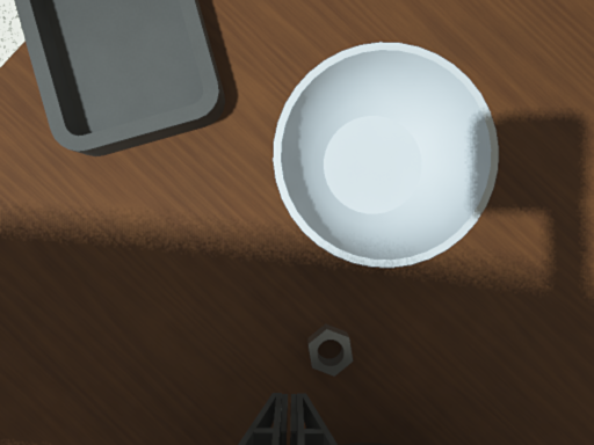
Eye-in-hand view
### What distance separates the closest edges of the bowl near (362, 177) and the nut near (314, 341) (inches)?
1.6

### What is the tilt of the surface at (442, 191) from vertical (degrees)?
39

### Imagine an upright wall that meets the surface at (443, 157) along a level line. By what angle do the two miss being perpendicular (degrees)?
48

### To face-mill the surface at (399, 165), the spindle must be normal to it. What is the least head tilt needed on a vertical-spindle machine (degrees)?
0

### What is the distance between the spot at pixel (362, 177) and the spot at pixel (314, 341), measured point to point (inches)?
3.2

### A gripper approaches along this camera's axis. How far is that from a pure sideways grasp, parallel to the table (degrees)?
90

